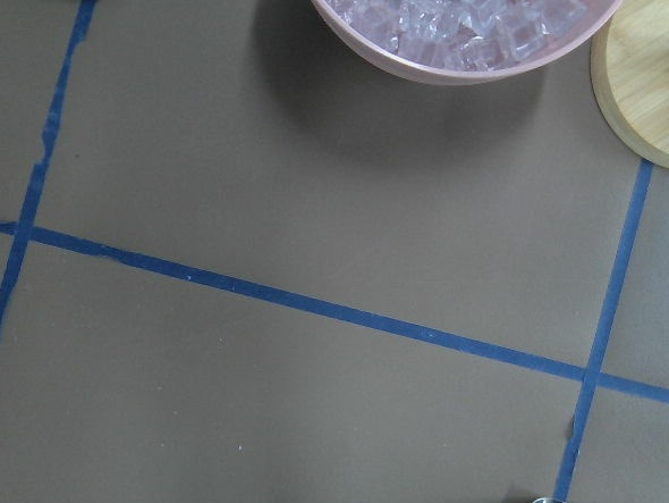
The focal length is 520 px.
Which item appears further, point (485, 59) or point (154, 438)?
point (154, 438)

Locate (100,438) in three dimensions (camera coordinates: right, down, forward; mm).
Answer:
(-157, 125, 354)

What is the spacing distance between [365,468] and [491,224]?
0.625 ft

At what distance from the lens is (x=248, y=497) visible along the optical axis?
1.173 ft

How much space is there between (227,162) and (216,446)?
19.3 centimetres

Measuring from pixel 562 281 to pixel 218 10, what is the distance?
0.303 m

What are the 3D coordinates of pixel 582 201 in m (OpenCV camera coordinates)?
(0.176, -0.035, 0.368)

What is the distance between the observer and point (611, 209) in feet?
1.212

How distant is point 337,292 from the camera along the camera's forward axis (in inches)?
14.21

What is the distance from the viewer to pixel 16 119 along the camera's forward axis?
0.353 metres

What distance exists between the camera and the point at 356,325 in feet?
1.185

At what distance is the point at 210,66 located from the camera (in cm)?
35.8

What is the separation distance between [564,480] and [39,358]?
37.1 cm

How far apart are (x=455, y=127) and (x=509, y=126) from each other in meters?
0.039

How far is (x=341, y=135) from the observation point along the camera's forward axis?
14.24 inches

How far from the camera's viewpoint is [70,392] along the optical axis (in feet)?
1.159

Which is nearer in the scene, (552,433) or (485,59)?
(485,59)

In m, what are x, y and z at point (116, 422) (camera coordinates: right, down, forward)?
(-0.146, 0.115, 0.354)

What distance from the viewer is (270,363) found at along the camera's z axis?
359 millimetres

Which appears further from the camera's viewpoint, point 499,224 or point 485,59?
point 499,224

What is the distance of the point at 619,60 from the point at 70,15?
37.5 cm
